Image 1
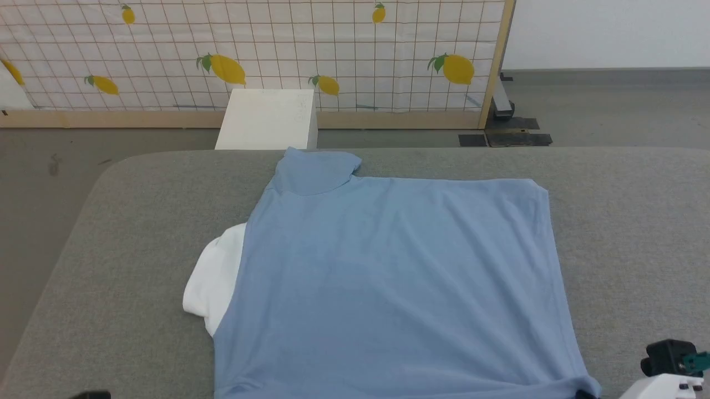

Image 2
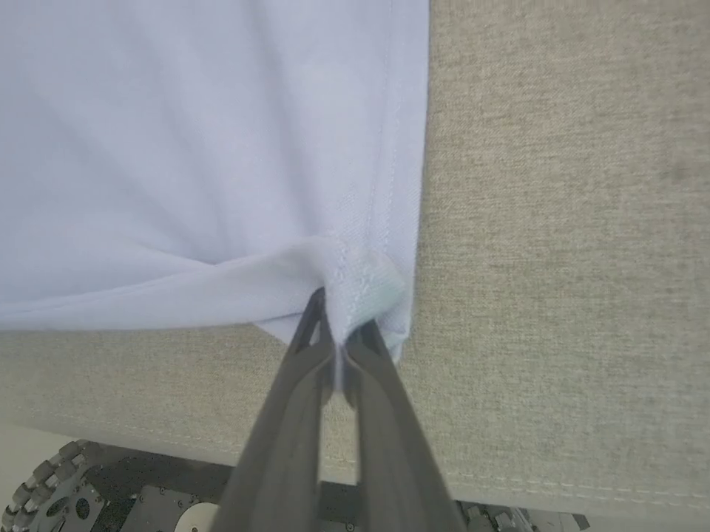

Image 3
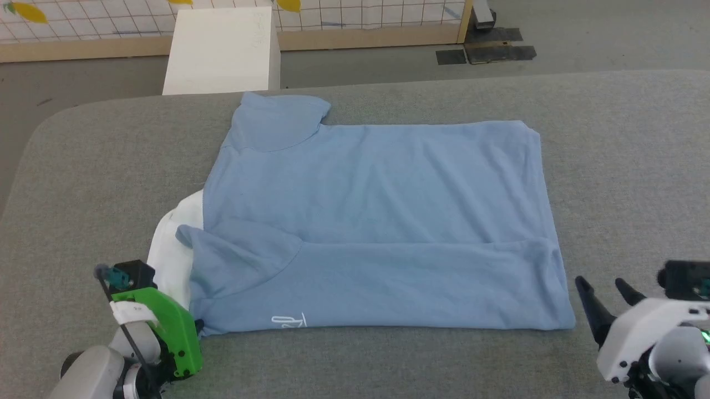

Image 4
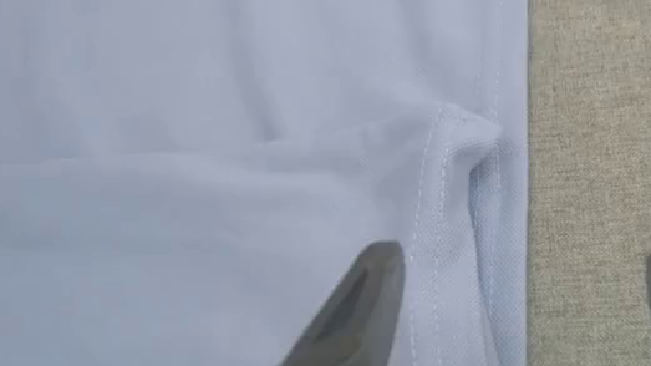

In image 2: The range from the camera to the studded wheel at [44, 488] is 0.404 m.
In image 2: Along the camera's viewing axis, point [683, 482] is 0.130 m out.
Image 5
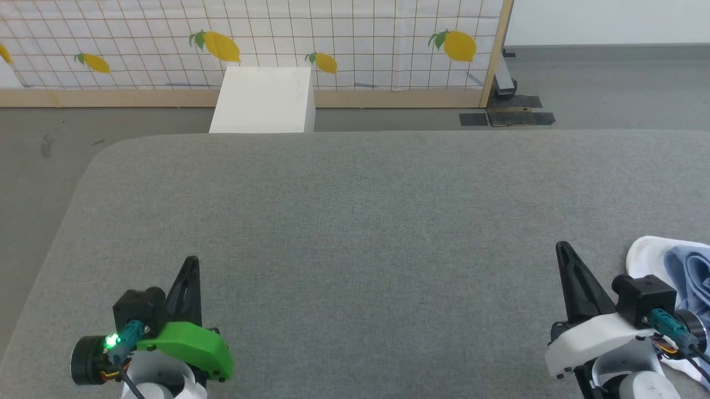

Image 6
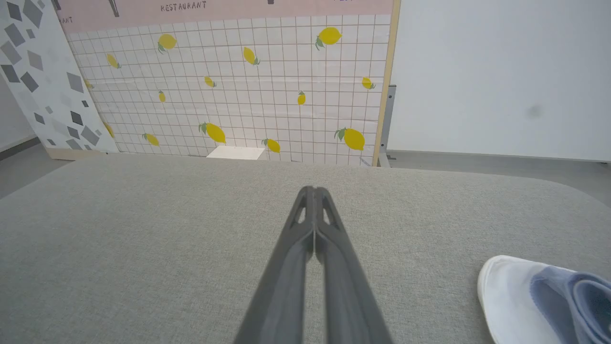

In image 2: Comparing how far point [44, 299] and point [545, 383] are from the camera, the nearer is point [545, 383].
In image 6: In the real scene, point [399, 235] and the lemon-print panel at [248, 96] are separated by 0.745 m, point to point.
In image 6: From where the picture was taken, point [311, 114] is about 0.842 m away.
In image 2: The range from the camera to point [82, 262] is 0.186 m.
